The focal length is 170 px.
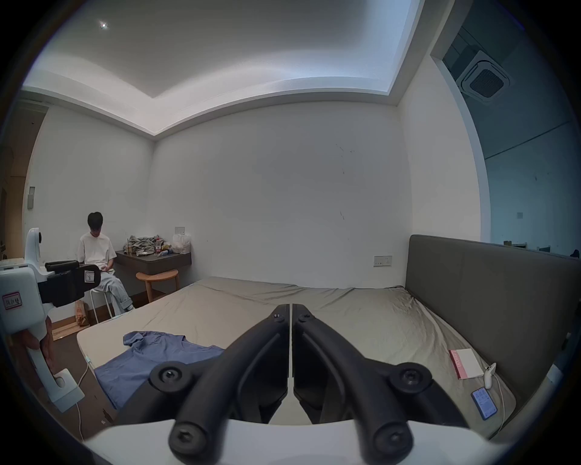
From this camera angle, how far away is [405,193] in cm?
134.4

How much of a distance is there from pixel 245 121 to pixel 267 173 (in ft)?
2.374

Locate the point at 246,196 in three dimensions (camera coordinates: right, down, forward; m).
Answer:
(-0.431, -0.354, 1.621)

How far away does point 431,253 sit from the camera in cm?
94.5

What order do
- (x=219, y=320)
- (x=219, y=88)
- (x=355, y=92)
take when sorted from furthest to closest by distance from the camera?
(x=219, y=88), (x=355, y=92), (x=219, y=320)

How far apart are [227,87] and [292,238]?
1961 millimetres

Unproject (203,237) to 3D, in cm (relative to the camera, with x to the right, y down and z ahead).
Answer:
(-95.5, 4.8, 173.6)

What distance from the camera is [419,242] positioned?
3.694ft

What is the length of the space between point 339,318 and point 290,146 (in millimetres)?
1514

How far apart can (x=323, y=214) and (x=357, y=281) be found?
2.230ft

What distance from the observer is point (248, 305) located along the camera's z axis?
113.0cm

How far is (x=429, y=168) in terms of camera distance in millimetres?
1001

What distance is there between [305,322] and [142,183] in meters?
2.861

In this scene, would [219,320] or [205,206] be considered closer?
[219,320]

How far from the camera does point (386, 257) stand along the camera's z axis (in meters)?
1.401

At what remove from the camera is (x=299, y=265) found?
5.077ft

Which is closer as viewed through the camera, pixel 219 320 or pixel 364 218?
pixel 219 320

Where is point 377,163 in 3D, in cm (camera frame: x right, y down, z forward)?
(80.9, -65.0, 138.2)

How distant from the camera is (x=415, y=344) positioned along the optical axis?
22.83 inches

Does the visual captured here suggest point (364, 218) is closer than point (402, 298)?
No

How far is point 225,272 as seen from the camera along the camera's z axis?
66.92 inches

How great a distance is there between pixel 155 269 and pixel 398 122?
9.214ft

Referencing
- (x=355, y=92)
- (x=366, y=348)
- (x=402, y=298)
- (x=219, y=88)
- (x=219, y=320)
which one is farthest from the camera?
(x=219, y=88)
